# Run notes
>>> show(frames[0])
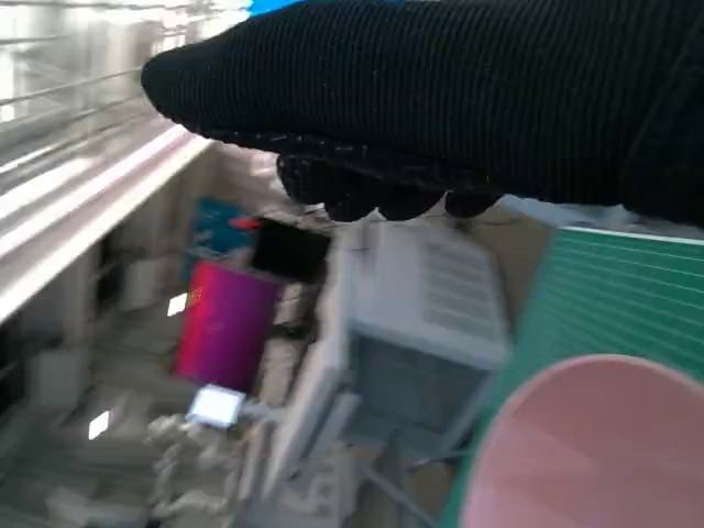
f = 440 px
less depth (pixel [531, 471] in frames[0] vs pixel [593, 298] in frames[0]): pixel [531, 471] in frames[0]
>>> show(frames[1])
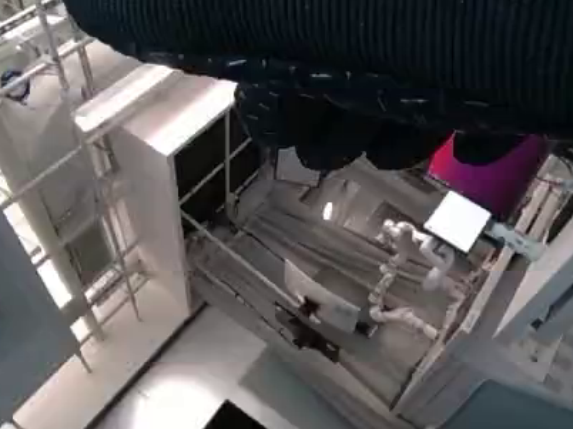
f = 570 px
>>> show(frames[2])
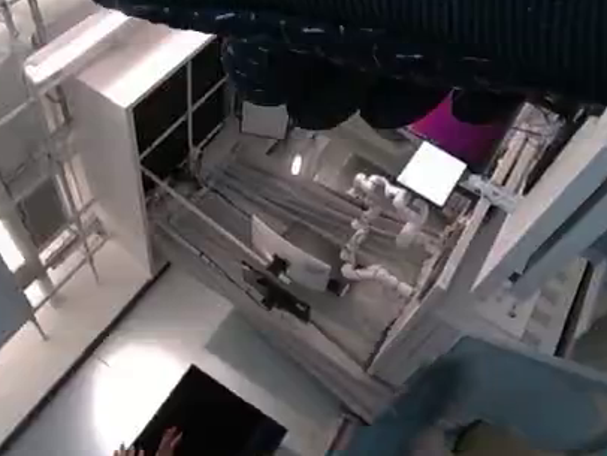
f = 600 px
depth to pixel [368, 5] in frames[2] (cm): 6.8
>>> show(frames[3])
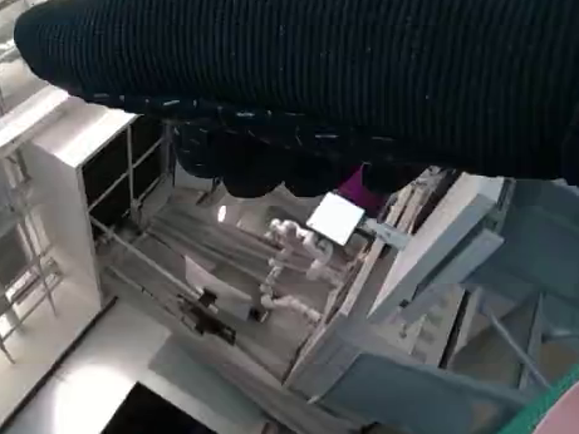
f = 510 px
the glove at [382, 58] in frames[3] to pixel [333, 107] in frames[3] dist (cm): 0.9
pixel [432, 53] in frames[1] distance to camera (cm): 6.8
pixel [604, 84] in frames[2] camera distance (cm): 6.3
